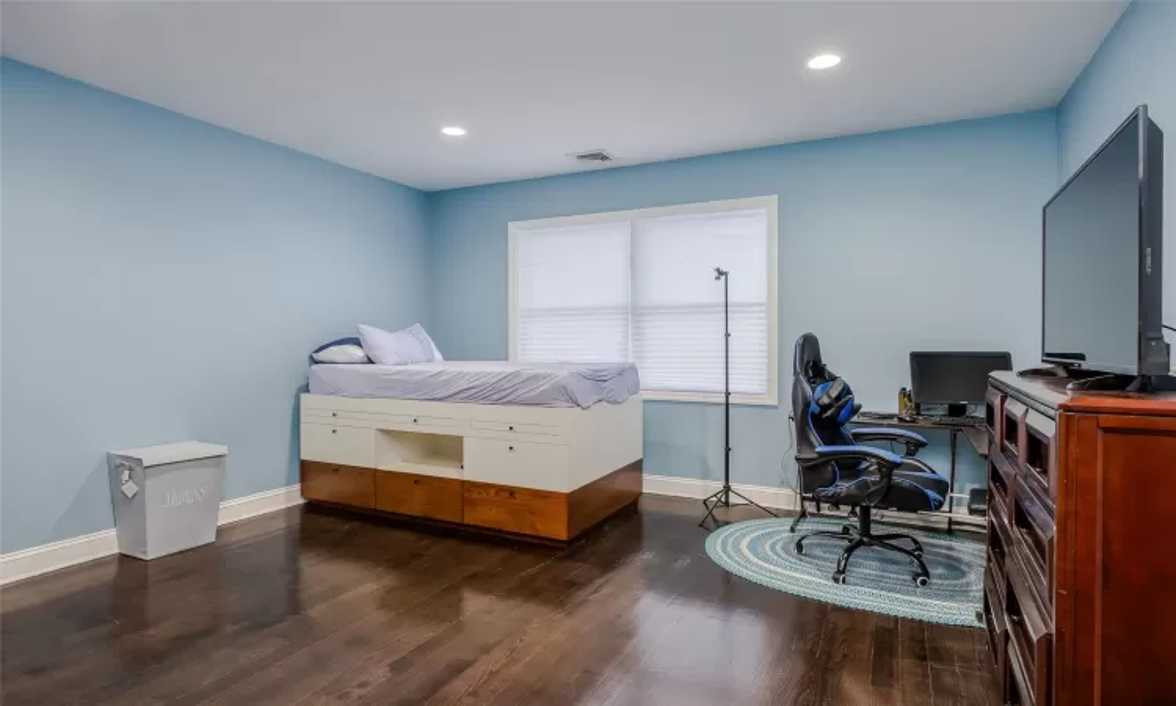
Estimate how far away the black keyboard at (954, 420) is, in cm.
358.2
